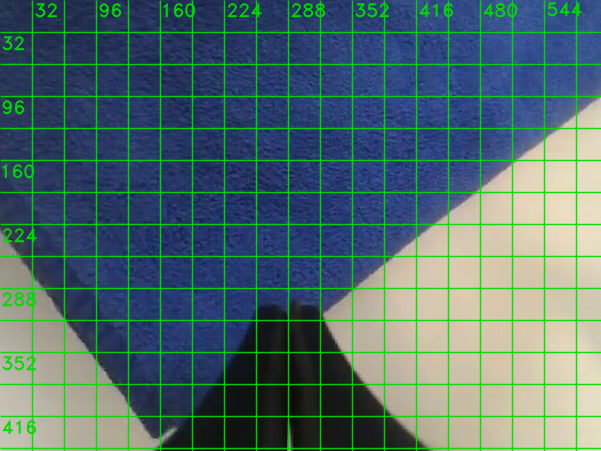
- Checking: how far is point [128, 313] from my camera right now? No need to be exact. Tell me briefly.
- Estimated at 15cm.
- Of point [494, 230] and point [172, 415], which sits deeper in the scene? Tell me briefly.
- Point [494, 230], it's more distant.
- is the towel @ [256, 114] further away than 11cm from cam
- Yes
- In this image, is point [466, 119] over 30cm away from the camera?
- No
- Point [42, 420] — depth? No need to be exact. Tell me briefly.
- I'd estimate 15cm.
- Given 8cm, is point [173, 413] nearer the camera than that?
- No
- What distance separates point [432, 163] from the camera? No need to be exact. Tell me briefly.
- Around 19cm.
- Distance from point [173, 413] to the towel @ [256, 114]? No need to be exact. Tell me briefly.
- roughly 8cm
